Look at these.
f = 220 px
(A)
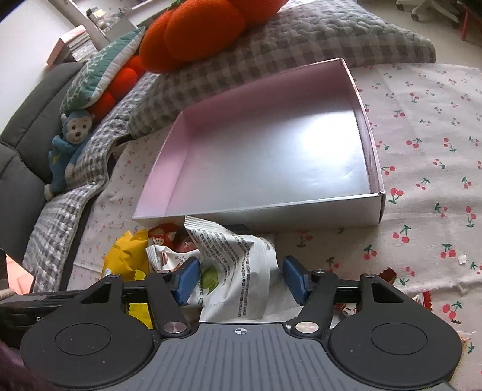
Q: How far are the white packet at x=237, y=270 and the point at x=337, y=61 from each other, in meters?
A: 0.258
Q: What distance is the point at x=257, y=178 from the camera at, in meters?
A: 0.242
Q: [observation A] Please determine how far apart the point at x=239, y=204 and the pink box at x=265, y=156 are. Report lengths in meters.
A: 0.064
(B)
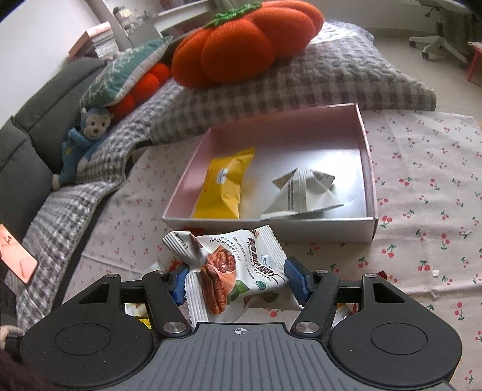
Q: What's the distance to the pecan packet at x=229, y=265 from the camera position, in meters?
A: 0.120
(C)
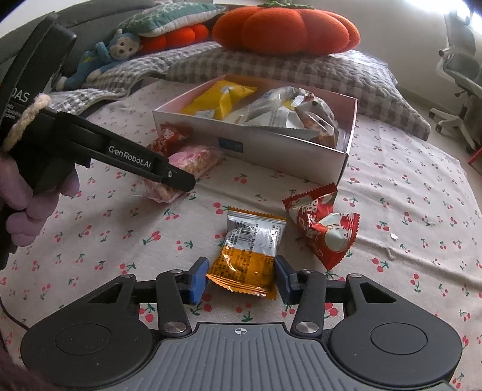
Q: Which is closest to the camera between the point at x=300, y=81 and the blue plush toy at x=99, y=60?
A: point at x=300, y=81
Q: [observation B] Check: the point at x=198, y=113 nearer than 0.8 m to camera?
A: yes
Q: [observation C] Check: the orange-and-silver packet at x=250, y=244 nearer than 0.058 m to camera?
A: no
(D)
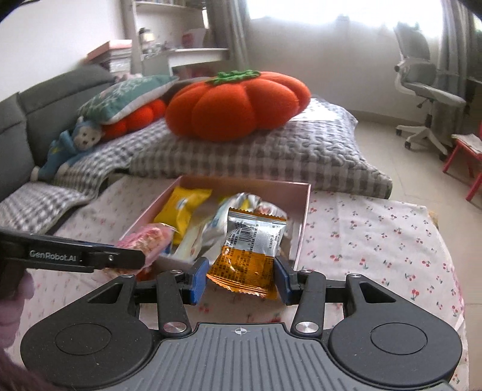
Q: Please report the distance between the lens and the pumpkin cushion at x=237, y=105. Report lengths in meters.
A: 0.431
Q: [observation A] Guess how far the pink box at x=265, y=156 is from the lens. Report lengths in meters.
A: 0.253
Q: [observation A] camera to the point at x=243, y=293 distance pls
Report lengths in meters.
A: 0.113
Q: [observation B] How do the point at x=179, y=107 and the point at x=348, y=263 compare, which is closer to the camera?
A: point at x=348, y=263
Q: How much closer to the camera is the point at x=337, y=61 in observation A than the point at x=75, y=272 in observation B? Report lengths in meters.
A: 0.153
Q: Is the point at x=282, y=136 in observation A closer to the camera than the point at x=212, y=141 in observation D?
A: yes
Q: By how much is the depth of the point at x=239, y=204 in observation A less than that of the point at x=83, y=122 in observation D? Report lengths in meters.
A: 0.397
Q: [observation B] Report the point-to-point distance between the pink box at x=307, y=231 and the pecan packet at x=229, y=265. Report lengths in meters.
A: 0.118
